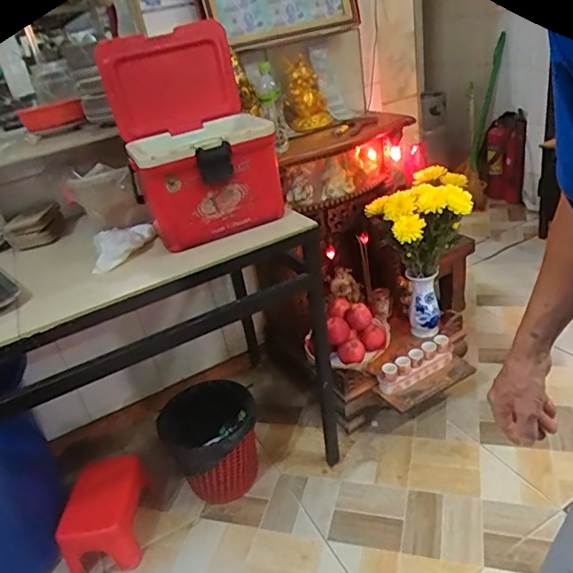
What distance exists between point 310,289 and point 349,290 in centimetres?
59.5

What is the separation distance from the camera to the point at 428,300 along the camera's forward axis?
1471 mm

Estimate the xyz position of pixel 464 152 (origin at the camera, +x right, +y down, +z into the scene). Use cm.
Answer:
(90.4, -68.3, 257.0)

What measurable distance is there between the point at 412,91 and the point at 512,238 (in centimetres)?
90.0

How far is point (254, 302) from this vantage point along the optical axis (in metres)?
1.049

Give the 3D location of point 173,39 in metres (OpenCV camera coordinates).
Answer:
(-0.230, -0.502, 1.026)

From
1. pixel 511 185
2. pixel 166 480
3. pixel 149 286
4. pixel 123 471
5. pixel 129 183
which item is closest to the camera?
pixel 149 286

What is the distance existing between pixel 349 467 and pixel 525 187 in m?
1.733

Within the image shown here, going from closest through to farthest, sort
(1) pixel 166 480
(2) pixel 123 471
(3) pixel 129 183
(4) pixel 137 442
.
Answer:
(3) pixel 129 183
(2) pixel 123 471
(1) pixel 166 480
(4) pixel 137 442

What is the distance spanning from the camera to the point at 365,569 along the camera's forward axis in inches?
43.63

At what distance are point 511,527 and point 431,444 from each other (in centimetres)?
27.9

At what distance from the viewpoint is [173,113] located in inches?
42.37

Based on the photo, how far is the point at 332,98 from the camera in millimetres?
1509

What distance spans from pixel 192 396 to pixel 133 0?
1.023 metres

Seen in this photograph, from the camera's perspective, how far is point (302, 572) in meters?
1.124

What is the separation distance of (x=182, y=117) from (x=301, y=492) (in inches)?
37.66

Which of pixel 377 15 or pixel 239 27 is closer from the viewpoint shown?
pixel 239 27

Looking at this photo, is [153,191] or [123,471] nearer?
[153,191]

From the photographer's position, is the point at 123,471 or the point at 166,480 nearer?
the point at 123,471

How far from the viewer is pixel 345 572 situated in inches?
43.61

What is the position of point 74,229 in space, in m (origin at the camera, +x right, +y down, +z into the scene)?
(-0.544, -0.146, 1.294)

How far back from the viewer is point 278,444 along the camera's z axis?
1.453 metres

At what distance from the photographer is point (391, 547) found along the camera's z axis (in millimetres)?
1142
